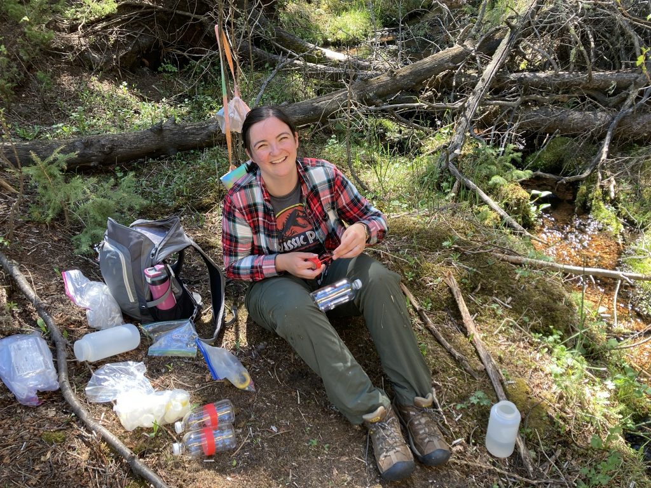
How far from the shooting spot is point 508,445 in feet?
7.61

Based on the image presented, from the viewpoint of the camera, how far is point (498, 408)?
235 centimetres

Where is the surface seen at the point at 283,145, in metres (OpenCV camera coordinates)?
(-0.21, -0.51, 2.42)

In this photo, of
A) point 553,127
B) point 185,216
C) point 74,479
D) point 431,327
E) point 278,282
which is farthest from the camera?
point 553,127

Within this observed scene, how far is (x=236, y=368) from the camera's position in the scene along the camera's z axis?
2.56 m

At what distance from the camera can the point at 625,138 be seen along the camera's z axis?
16.6ft

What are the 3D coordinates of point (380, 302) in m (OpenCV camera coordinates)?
(0.28, 0.30, 2.40)

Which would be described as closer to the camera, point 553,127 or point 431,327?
point 431,327

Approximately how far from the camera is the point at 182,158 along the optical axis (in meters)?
4.61

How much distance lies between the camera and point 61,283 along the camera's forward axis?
2.93 meters

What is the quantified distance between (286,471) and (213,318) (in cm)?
109

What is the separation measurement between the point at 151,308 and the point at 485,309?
2.14 m

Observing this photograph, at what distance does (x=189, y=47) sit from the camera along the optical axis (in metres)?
5.93

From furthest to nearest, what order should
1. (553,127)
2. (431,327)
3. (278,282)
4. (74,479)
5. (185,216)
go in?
(553,127) > (185,216) > (431,327) > (278,282) > (74,479)

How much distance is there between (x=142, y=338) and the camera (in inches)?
107

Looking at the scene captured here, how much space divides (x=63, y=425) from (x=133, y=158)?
9.50 ft

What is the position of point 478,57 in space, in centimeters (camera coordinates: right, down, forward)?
(165, -201, 505)

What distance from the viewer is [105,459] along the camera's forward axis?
204cm

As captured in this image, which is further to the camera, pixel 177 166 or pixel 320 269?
pixel 177 166

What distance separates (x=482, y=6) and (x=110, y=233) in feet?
14.6

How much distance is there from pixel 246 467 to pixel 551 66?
5276 millimetres

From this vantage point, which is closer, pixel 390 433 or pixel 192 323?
pixel 390 433

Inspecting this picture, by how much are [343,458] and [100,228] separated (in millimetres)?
2276
